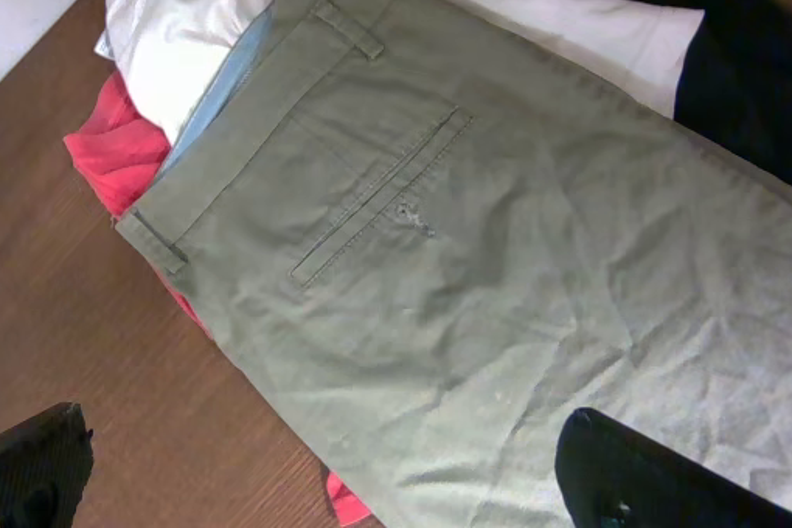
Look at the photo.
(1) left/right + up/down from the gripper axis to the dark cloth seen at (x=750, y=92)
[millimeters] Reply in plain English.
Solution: In the gripper's frame, pointing the fingers straight at the dark cloth seen at (x=750, y=92) calls for a shift of 230 mm right and 35 mm up.
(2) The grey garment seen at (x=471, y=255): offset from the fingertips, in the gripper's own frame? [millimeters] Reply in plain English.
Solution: The TCP reaches the grey garment seen at (x=471, y=255) after a tool-frame translation of 77 mm right, 44 mm down and 169 mm forward.
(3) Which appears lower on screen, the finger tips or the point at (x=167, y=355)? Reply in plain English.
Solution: In the image, the finger tips appear lower than the point at (x=167, y=355).
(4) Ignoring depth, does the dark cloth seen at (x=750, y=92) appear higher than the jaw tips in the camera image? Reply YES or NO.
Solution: YES.
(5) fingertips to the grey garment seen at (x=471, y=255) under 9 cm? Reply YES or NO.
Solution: NO.
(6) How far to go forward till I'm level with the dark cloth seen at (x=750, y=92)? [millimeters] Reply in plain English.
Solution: The forward offset of the dark cloth seen at (x=750, y=92) from the gripper's fingertips along the gripper's axis is 210 mm.
